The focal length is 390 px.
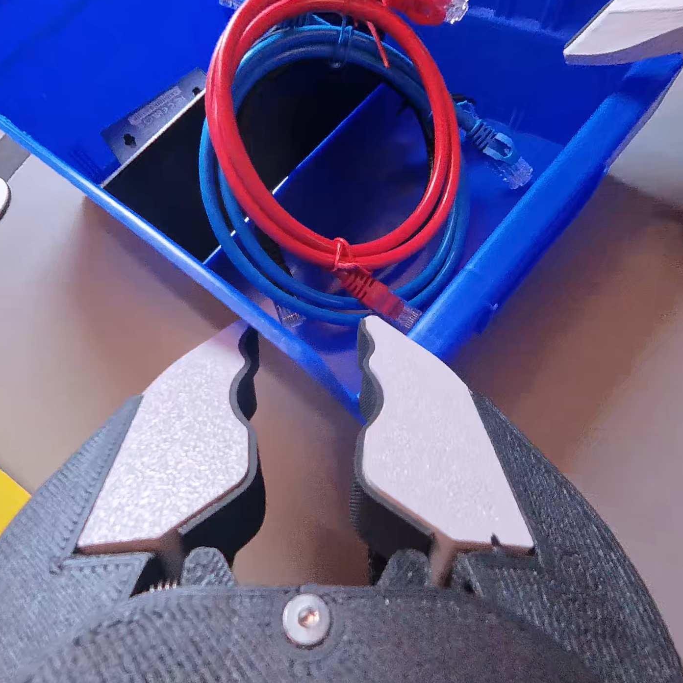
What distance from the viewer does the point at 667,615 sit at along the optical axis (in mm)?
150

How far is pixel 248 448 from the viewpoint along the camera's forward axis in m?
0.08

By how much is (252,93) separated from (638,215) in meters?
0.20

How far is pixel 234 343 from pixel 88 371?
163 millimetres

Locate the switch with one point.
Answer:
[164,118]

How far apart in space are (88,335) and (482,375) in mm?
224

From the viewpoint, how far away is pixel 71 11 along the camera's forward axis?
0.726 ft

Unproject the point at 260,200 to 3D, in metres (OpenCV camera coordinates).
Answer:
(-0.032, -0.054, 0.150)

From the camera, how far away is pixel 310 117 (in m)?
0.22

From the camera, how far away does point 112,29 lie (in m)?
0.24

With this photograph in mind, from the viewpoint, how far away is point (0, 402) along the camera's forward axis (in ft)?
0.71

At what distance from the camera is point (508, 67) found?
0.22 metres

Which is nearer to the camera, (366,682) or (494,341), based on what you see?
(366,682)

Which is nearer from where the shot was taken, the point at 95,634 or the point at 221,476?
the point at 95,634

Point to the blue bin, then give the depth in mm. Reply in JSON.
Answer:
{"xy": [68, 32], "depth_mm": 224}

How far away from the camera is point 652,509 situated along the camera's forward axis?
0.535 ft

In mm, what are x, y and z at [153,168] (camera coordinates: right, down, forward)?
(-86, -78, 173)

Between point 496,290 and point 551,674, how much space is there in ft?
0.38

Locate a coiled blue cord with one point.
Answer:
[226, 235]

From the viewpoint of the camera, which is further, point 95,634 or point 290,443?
point 290,443
